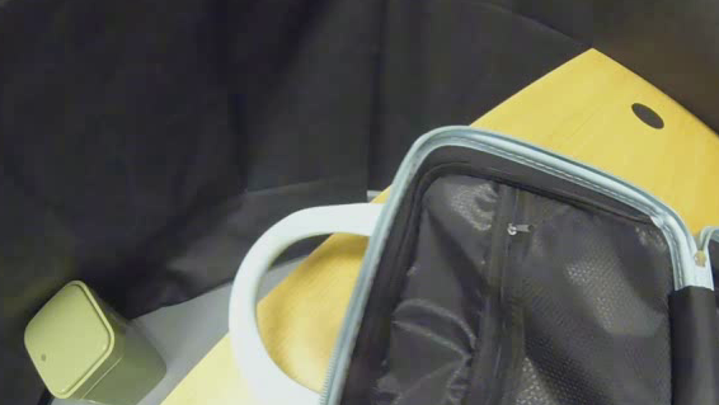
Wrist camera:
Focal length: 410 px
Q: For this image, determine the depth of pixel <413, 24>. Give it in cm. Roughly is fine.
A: 73 centimeters
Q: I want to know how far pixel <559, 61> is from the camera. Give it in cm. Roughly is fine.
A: 63 centimeters
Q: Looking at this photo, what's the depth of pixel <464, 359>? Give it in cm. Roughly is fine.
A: 19 centimeters
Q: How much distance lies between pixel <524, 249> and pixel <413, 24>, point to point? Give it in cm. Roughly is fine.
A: 65 centimeters
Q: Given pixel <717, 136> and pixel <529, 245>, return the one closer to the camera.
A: pixel <529, 245>
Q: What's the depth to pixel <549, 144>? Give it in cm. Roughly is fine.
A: 39 centimeters
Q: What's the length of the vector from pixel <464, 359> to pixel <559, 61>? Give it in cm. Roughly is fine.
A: 65 centimeters
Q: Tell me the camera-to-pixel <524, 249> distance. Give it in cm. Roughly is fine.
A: 25 centimeters
